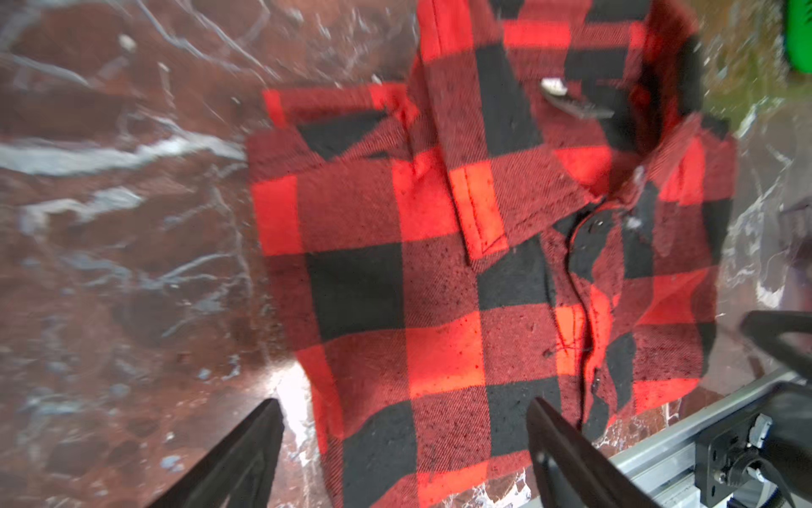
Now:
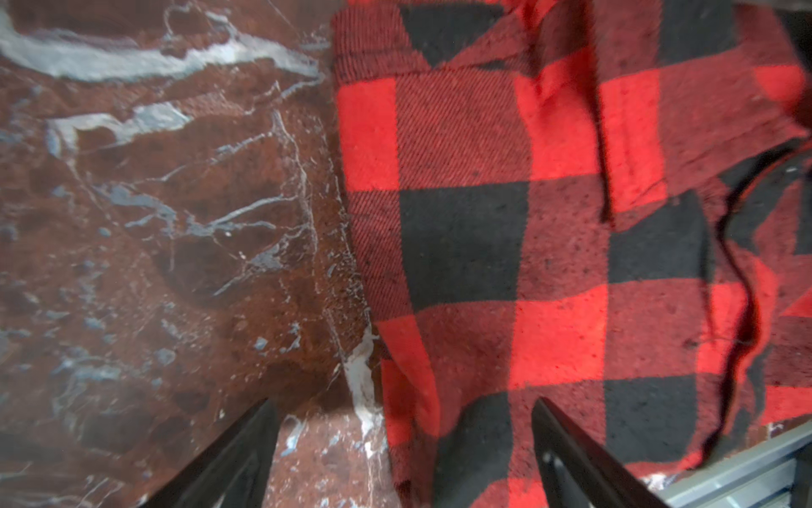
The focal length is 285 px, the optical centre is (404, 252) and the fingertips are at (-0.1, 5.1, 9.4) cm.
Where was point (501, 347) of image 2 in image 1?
[399, 365]
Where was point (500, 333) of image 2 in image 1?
[396, 354]
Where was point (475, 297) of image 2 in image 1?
[373, 328]
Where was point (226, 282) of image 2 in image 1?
[173, 325]
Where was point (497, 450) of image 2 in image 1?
[403, 449]
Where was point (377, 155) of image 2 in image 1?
[284, 230]
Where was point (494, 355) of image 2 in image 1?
[395, 372]
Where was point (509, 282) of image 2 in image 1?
[397, 315]
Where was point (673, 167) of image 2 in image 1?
[510, 225]
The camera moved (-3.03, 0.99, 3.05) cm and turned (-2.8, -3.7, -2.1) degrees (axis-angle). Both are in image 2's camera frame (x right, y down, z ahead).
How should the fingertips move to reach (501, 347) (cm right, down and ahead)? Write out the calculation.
In image 1: (399, 365)
Lens distortion: small
Corrected for the turn = (399, 365) rotated by (2.8, 3.7, 2.1) degrees = (414, 349)
Disparity in x = 414 − 501 = -87 px
Pixels from centre = 414 − 404 = 10 px
Depth = (focal length × move right − pixels from centre × move ahead) ÷ disparity = (285 × (-3.03) − 10 × 3.05) ÷ (-87) = (-863.55 − 30.5) ÷ (-87) = -894.05 ÷ (-87) = 10.3 cm
Right of the camera ≈ 3.5 cm
Down from the camera ≈ 3.2 cm
Offset = (right, down, depth) − fingertips = (3.5, 3.2, 10.3) − (-0.1, 5.1, 9.4) = (3.6, -1.9, 0.9) cm
Would closing now pinch that exact spot? no
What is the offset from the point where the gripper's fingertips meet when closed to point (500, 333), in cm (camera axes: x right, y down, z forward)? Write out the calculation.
In image 1: (396, 354)
Lens distortion: small
Corrected for the turn = (396, 354) rotated by (2.8, 3.7, 2.1) degrees = (411, 339)
Disparity in x = 411 − 500 = -89 px
Pixels from centre = 411 − 404 = 7 px
Depth = (focal length × move right − pixels from centre × move ahead) ÷ disparity = (285 × (-3.03) − 7 × 3.05) ÷ (-89) = (-863.55 − 21.35) ÷ (-89) = -884.9 ÷ (-89) = 9.9 cm
Right of the camera ≈ 3.3 cm
Down from the camera ≈ 2.6 cm
Offset = (right, down, depth) − fingertips = (3.3, 2.6, 9.9) − (-0.1, 5.1, 9.4) = (3.4, -2.5, 0.5) cm
Would closing now pinch that exact spot? no
